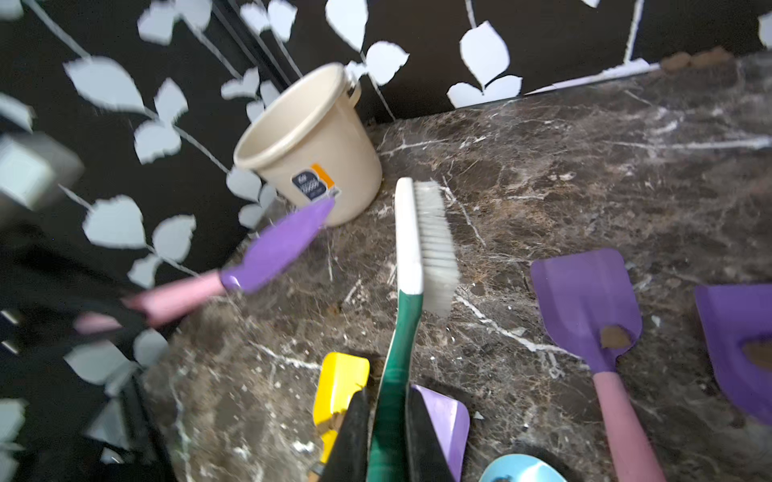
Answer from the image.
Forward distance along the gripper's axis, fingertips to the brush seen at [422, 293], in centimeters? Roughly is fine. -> 4
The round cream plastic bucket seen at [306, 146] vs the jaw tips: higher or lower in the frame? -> higher
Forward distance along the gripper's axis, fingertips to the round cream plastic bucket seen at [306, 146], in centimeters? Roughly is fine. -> 32
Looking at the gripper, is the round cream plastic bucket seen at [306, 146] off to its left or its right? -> left
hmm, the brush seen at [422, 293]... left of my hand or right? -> right
